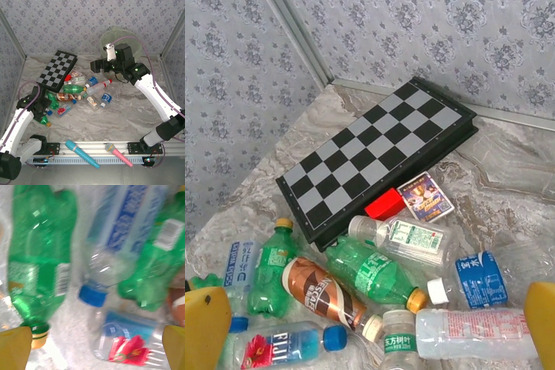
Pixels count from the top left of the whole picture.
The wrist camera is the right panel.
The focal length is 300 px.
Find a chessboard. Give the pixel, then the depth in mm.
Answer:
(373, 157), 540 mm

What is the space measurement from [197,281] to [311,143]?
13.85 inches

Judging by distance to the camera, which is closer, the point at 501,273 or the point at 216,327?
the point at 216,327

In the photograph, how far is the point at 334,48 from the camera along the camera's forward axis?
72.8 cm

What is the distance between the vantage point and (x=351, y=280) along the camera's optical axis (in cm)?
41.7

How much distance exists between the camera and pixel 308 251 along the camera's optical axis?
0.53 metres

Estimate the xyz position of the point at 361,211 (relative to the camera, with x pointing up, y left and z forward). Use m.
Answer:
(-0.044, 0.015, 0.505)

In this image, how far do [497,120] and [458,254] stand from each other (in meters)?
0.27

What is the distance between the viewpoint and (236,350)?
427 millimetres

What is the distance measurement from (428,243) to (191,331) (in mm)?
345

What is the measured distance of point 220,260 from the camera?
0.59 metres

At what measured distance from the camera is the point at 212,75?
0.63 m

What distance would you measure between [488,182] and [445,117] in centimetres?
13.8

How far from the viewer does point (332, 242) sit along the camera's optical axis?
516 millimetres

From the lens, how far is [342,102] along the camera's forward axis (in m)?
0.73

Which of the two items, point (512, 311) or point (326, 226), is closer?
point (512, 311)

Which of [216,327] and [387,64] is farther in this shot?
[387,64]

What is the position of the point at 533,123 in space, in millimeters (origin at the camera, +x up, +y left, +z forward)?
(105, -282, 510)
